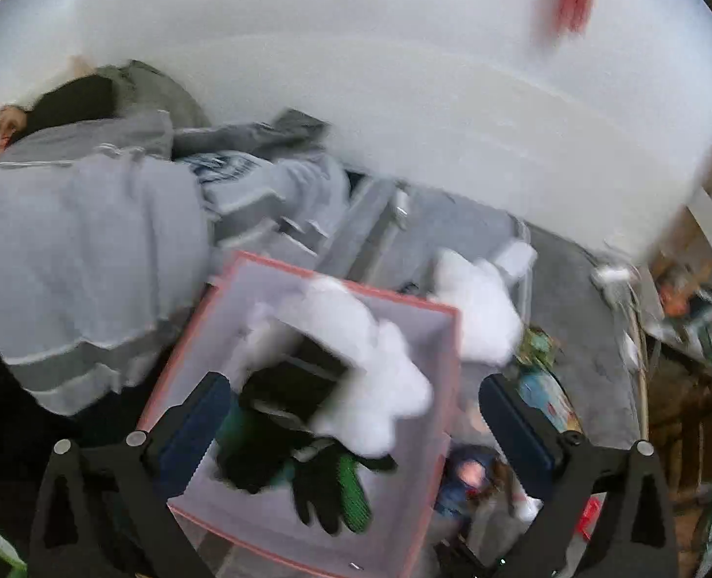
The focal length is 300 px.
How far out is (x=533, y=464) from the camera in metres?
0.069

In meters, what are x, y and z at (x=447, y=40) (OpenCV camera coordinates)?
(0.169, -0.449, 0.393)

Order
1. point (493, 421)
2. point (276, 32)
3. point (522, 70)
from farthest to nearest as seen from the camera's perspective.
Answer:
point (276, 32) → point (522, 70) → point (493, 421)

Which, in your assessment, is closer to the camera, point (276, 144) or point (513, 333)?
point (513, 333)

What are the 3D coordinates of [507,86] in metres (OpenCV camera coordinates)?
(0.283, -0.374, 0.417)

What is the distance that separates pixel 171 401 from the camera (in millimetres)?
291

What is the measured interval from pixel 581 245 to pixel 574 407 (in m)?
0.416

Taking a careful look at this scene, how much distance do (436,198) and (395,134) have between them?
0.184 m

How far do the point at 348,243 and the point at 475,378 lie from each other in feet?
1.116

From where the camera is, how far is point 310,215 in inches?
21.25

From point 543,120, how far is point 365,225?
1.419 ft

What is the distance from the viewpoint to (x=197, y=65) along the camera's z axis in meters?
0.547

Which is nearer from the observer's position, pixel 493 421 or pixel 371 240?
pixel 493 421

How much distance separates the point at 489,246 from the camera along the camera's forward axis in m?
0.604

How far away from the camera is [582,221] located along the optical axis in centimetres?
55.1

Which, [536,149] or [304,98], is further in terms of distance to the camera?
[304,98]

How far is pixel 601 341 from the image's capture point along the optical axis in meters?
0.469

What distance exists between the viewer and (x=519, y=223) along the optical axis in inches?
25.27

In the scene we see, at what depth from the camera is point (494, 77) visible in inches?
16.34

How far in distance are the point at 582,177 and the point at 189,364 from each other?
2.543ft

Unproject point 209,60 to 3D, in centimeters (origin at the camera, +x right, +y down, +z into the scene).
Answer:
(-36.9, -57.7, 53.6)

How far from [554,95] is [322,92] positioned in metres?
0.478

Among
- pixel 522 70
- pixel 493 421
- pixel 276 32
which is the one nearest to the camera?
pixel 493 421
